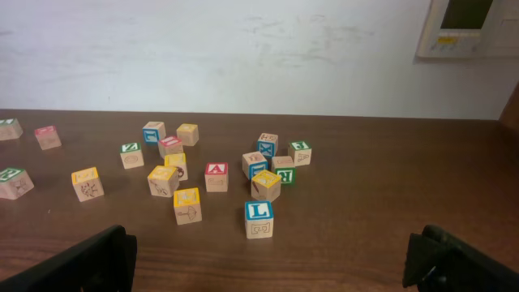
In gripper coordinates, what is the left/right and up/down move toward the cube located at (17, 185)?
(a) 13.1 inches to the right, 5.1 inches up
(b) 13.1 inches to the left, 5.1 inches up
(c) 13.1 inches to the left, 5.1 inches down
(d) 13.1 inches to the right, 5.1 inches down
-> (c)
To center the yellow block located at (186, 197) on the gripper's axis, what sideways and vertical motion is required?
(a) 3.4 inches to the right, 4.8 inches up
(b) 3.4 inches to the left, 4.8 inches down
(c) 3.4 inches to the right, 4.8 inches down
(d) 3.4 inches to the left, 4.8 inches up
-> (b)
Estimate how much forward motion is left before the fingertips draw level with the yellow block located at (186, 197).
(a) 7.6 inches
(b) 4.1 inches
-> (a)
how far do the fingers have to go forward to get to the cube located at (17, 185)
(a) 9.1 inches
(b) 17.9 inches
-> (a)
